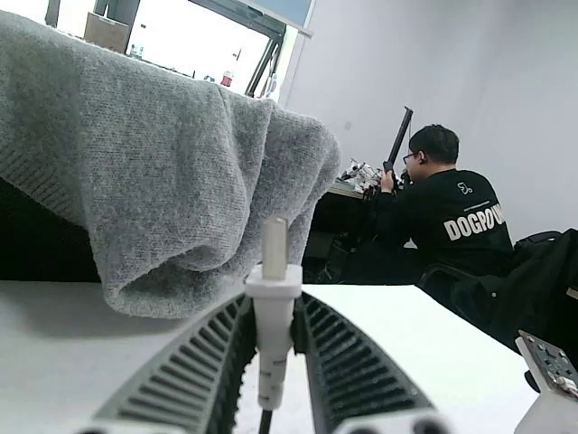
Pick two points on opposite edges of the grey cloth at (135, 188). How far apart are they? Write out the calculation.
Actual size ~ 18.9 cm
Edge pixels: (103, 287), (174, 73)
Apparent size = sqrt((174 - 103)**2 + (287 - 73)**2) = 225 px
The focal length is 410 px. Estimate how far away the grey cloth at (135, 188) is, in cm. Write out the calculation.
Distance from the camera = focal length * actual size / apparent size = 410 * 18.9 / 225 = 34.4 cm
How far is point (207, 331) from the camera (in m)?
0.107
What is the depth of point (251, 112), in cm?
37.4
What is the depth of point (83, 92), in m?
0.321
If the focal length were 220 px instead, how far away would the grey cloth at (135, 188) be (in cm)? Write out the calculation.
Distance from the camera = focal length * actual size / apparent size = 220 * 18.9 / 225 = 18.5 cm
